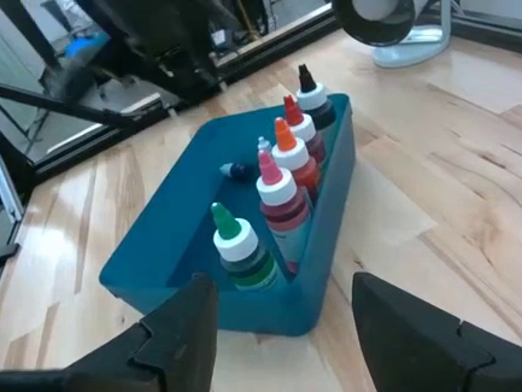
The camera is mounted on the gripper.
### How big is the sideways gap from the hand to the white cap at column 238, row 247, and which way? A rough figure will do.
2 centimeters left, more or less.

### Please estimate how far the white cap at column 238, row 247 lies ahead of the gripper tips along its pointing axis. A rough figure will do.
I'd say 14 centimeters.

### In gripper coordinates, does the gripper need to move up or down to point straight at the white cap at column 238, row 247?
Go down.

